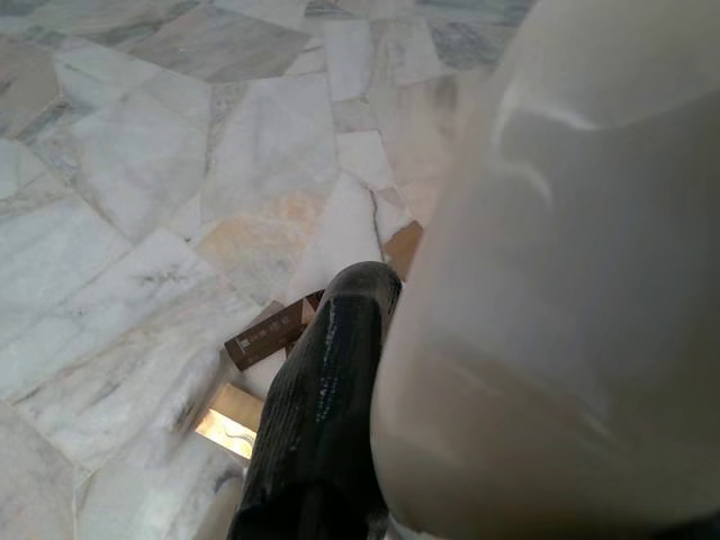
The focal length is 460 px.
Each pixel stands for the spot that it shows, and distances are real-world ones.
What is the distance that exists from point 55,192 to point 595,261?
1140mm

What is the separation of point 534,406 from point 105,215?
1.032 meters

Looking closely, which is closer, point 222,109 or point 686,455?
point 686,455

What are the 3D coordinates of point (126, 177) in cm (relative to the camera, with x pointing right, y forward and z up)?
(-50.3, 98.4, 18.7)

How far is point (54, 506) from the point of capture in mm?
669

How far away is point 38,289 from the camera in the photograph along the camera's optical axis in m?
0.856

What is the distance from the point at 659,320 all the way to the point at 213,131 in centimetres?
110.0

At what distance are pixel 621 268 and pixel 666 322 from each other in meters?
0.010

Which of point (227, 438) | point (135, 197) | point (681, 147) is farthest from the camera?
point (135, 197)

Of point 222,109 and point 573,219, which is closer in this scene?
point 573,219

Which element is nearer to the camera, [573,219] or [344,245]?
[573,219]

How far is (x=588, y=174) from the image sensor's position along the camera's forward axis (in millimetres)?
62

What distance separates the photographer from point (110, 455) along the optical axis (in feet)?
2.295

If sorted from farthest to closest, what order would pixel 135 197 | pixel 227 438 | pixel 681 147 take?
pixel 135 197
pixel 227 438
pixel 681 147

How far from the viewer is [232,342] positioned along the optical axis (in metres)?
0.741

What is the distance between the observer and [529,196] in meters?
0.066

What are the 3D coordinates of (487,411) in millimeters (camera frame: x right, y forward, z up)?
(19, 69, -22)

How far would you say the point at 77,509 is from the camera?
2.183 feet

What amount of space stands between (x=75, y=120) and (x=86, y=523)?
87.1 centimetres

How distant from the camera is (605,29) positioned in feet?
0.215

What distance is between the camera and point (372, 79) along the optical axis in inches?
44.29

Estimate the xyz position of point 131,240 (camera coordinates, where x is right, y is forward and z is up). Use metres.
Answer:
(-0.452, 0.902, 0.047)

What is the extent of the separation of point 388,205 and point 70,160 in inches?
28.19
